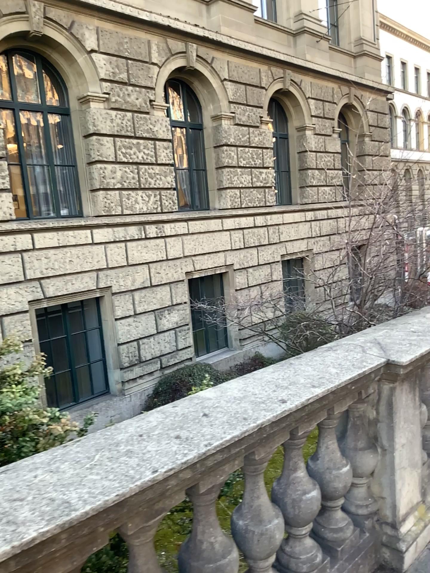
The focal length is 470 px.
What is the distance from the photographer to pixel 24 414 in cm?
194

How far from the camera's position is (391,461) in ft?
7.38

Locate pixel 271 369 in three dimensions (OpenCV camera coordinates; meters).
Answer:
(0.24, 0.37, 1.96)

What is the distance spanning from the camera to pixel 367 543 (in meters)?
2.21

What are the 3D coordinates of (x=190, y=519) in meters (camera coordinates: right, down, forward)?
(-0.10, 1.03, 2.03)

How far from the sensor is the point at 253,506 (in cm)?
171

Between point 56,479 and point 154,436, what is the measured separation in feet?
0.95

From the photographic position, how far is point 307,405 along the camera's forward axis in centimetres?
166

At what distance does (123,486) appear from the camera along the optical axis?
1088 mm

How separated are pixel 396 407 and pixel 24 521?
1.74 metres

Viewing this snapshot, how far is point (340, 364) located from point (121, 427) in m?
1.00

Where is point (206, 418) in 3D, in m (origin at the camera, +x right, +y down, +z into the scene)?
(-0.02, 0.42, 1.43)

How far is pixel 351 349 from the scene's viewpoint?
216 centimetres

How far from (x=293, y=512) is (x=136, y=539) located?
828 millimetres

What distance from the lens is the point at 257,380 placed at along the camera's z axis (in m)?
1.80

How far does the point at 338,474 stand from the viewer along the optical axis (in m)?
2.08
